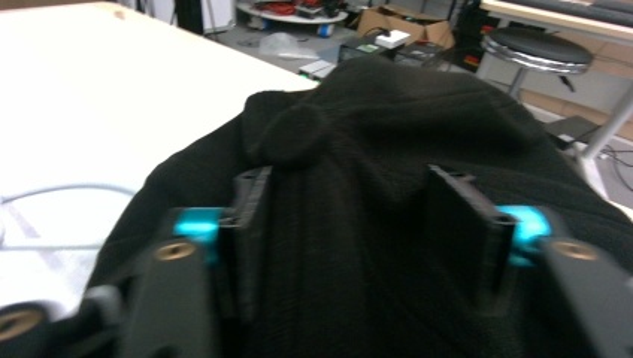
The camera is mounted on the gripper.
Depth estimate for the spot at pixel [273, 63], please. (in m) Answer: 2.113m, roughly.
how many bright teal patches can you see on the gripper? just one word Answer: two
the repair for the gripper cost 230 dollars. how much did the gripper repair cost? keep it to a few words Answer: 230 dollars
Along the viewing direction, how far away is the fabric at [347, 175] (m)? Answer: It's 0.107m away.
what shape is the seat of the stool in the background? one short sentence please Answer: the stool's seat is round.
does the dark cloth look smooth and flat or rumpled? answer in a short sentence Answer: it looks rumpled, with soft folds in it.
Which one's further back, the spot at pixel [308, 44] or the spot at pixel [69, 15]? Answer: I think the spot at pixel [308, 44].
